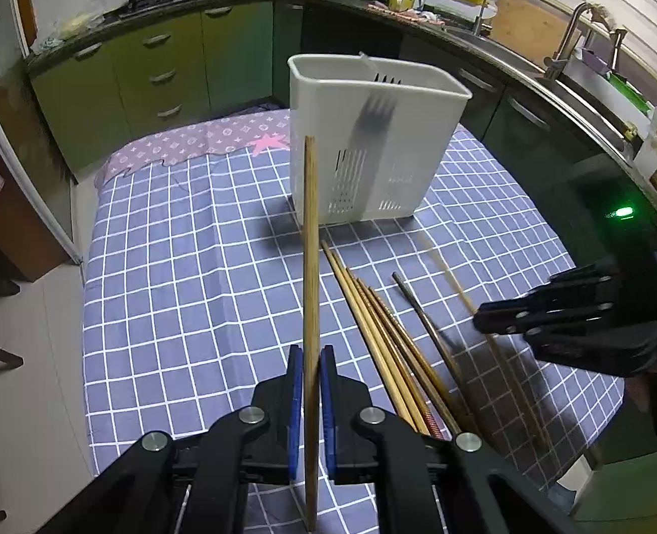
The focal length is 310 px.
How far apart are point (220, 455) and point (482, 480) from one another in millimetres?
63

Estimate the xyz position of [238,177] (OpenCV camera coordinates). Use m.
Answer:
(-0.105, -0.106, 0.344)

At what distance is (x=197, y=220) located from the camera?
302 millimetres

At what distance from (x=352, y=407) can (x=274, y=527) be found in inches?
6.62

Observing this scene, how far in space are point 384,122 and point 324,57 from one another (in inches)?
3.01

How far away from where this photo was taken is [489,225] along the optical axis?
353mm

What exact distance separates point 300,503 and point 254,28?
1.833m

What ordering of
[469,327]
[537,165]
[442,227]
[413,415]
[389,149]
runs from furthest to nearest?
[537,165] > [442,227] > [469,327] > [389,149] > [413,415]

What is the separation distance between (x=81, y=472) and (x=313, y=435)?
110.5 cm

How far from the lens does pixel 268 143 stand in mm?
386

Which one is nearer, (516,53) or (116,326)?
(116,326)

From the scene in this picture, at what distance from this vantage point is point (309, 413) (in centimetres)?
11.4

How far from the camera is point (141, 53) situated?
3.261 feet

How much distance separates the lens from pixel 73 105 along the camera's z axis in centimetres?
94.2

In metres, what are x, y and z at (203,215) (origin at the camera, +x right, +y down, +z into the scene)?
(-0.131, -0.055, 0.305)

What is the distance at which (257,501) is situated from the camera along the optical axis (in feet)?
0.559

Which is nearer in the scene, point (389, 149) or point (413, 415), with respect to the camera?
point (413, 415)

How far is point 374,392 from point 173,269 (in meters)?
0.211

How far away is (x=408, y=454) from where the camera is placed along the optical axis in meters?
0.063

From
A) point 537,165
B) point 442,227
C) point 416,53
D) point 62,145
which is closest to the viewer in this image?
point 442,227

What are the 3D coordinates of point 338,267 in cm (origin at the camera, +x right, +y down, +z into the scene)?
(0.9, 0.1, 28.6)

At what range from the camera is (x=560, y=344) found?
137 mm

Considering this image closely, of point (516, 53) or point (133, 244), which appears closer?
point (133, 244)
